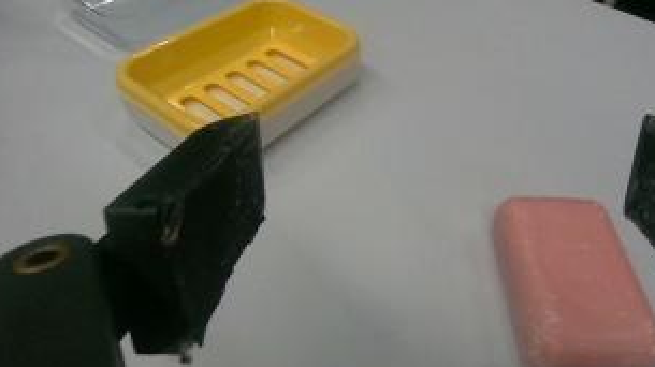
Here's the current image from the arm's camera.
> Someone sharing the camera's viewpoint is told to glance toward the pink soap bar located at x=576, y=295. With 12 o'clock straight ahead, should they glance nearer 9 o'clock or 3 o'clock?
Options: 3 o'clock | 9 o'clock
3 o'clock
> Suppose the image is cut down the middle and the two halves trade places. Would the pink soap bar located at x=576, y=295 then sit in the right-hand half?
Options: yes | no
no
